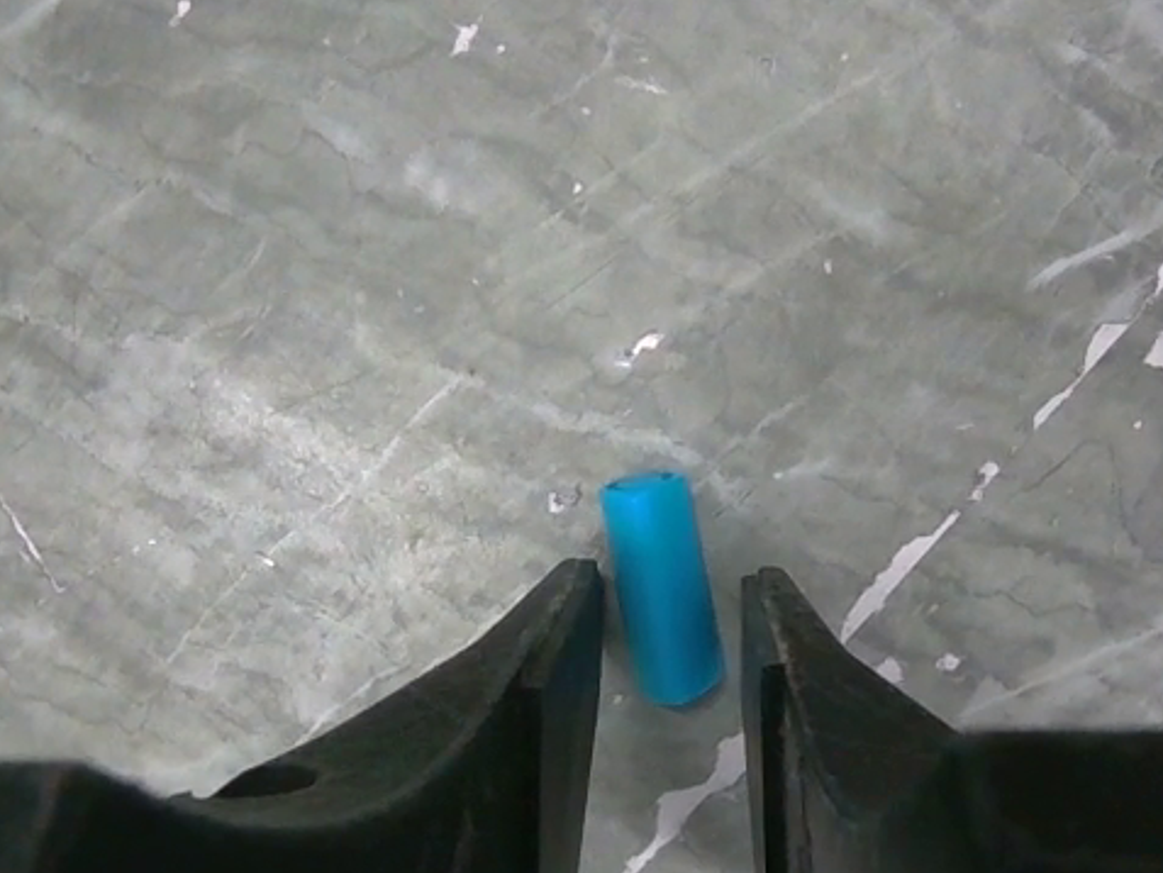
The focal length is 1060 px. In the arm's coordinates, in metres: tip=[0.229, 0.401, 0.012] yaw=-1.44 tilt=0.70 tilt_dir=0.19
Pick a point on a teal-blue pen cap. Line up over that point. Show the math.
Teal-blue pen cap: at (664, 586)
Going straight down, the gripper lands at: (670, 591)
Offset right in the image ≈ 0.000 m
Offset up in the image ≈ 0.002 m
Image right, in the arm's axes = (cos(yaw), sin(yaw)) = (cos(-1.44), sin(-1.44)) = (0.130, -0.991)
Image up, in the arm's axes = (-sin(yaw), cos(yaw)) = (0.991, 0.130)
Move = offset right × image right + offset up × image up = 0.000 × (0.130, -0.991) + 0.002 × (0.991, 0.130) = (0.002, 0.000) m
New position = tip + move = (0.229, 0.401) + (0.002, 0.000) = (0.231, 0.401) m
Length of the move = √(0.002² + 0.000²) = 0.002 m
Lined up to begin with (within 0.02 m)? 0.002 < 0.02, so yes
